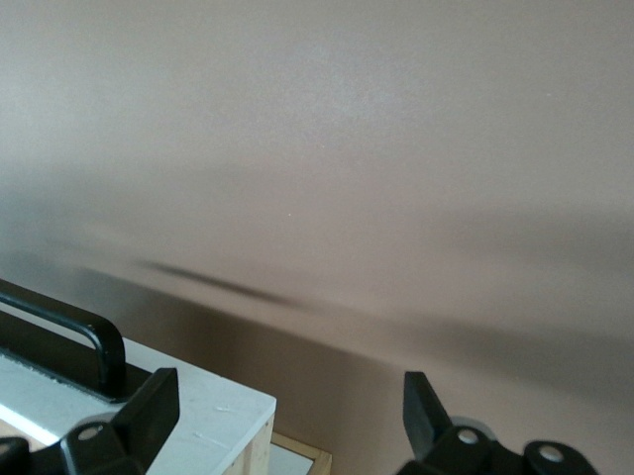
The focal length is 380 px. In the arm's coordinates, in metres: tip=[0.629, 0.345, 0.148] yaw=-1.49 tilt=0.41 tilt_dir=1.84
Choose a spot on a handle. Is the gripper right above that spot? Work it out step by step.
Handle: pixel (91, 326)
Going straight down, the gripper lands at: (378, 282)
Offset right in the picture ≈ -0.120 m
Offset up in the picture ≈ 0.006 m (measured parallel to the ground, though from here the point appears below the landing spot)
Picture right, in the arm's axes = (cos(yaw), sin(yaw)) = (cos(-1.49), sin(-1.49)) = (0.081, -0.997)
Picture up, in the arm's axes = (-sin(yaw), cos(yaw)) = (0.997, 0.081)
Move = offset right * picture right + offset up * picture up = -0.120 * (0.081, -0.997) + 0.006 * (0.997, 0.081) = (-0.004, 0.120) m
Target = tip + move = (0.629, 0.345) + (-0.004, 0.120) = (0.625, 0.465) m
Distance to move = sqrt((-0.004)^2 + 0.120^2) = 0.120 m
Lined up (within 0.02 m)? 0.120 >= 0.02, so no
